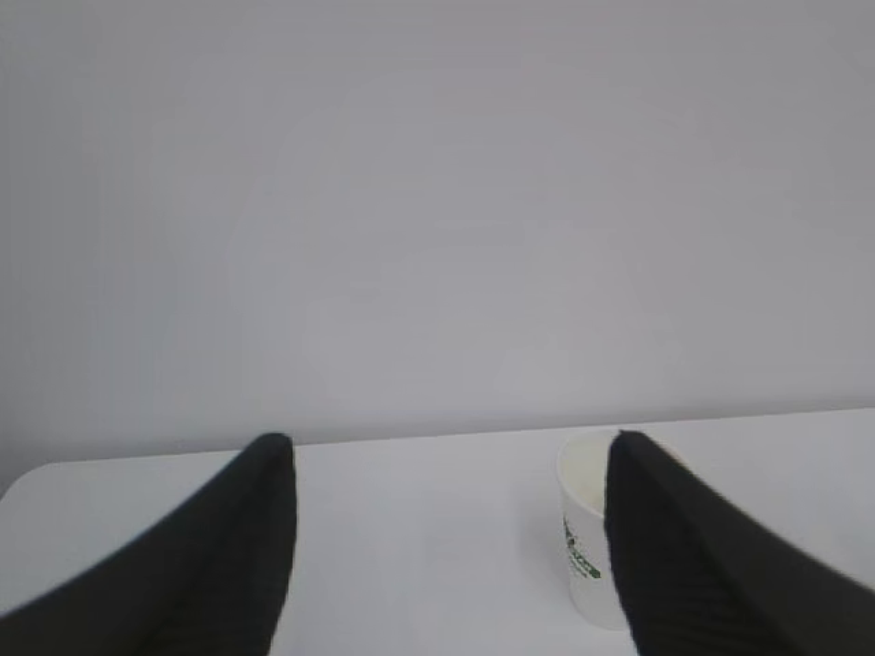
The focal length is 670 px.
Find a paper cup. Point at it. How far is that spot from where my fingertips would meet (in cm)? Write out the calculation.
Where the fingertips would meet: pixel (450, 483), depth ≈ 12.0 cm
Paper cup: pixel (589, 547), depth ≈ 41.8 cm
Ahead = object depth - fingertip depth = 41.8 - 12.0 = 29.8 cm
Right of the fingertips ≈ 9.2 cm
Down from the fingertips ≈ 11.8 cm
Distance = √(ahead² + right² + down²) = √(29.8² + 9.2² + 11.8²) = 33.3 cm
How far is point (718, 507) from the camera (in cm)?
9.1
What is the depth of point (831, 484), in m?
0.558
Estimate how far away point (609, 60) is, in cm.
48.2
